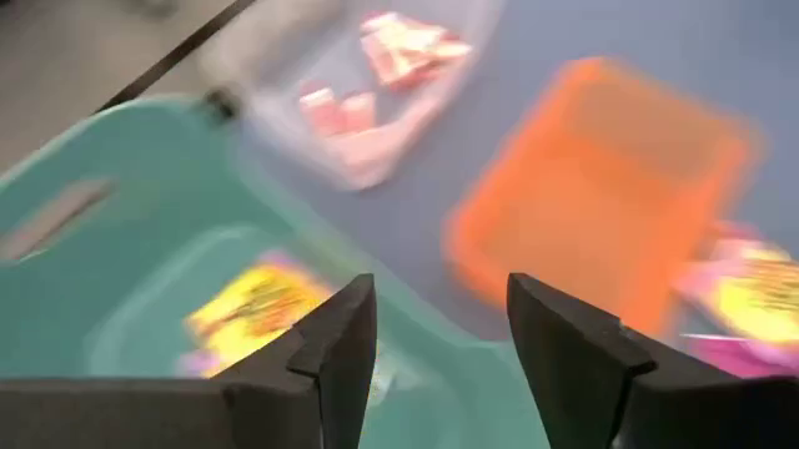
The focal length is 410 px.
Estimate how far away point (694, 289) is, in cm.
27.8
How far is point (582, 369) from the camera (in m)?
0.069
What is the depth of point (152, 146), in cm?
22.7
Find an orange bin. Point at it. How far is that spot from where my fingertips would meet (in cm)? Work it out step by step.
Where the fingertips would meet: at (440, 298), depth ~ 11.0 cm
Orange bin: at (589, 211), depth ~ 30.9 cm
Ahead = object depth - fingertip depth = 30.9 - 11.0 = 19.9 cm
Right of the fingertips ~ 13.3 cm
Down from the fingertips ~ -3.2 cm
Straight-line distance = sqrt(ahead**2 + right**2 + down**2) = sqrt(19.9**2 + 13.3**2 + (-3.2)**2) = 24.1 cm
